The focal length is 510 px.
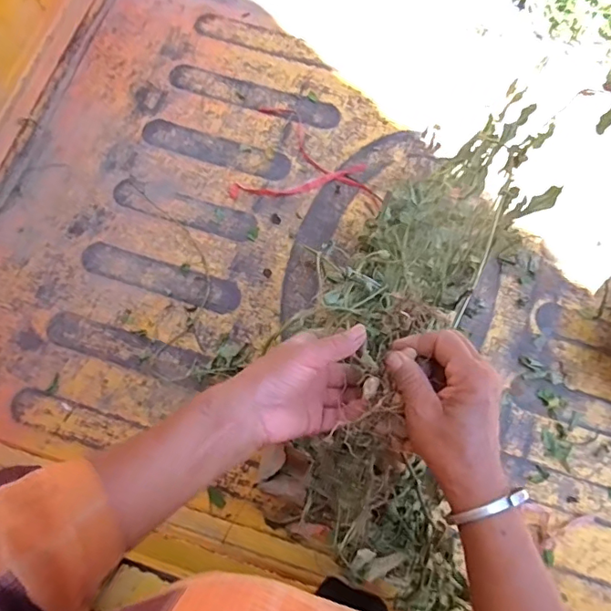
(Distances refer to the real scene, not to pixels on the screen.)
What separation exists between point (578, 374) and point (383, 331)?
1.659ft

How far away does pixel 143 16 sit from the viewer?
0.973 meters

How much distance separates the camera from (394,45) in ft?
5.485

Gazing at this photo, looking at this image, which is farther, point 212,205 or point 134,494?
point 212,205

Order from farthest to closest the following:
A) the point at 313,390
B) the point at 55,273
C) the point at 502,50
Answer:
the point at 502,50, the point at 55,273, the point at 313,390

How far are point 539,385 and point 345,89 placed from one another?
611 millimetres

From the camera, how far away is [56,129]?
893 mm

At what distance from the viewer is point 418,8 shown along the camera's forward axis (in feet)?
5.629

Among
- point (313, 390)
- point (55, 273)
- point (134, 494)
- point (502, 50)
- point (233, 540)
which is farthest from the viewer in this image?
point (502, 50)

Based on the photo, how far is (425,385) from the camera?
359 mm

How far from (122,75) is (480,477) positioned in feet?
3.029

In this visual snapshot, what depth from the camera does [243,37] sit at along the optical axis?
96.3 centimetres

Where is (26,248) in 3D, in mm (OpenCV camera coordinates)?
(-452, -92, 825)

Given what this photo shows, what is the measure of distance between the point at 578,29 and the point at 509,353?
1.411m

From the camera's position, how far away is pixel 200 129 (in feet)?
2.972

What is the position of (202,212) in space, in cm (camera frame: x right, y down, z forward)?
(-17.4, -15.9, 86.5)

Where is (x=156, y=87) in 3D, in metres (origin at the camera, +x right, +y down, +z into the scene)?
(-0.272, -0.398, 0.926)

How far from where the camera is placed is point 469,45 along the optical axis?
1.690 meters

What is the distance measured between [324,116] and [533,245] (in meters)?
0.424

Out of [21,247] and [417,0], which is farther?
[417,0]

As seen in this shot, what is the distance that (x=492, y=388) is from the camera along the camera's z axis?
1.124ft

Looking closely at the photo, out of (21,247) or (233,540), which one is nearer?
(233,540)

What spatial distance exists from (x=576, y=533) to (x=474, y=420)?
528mm
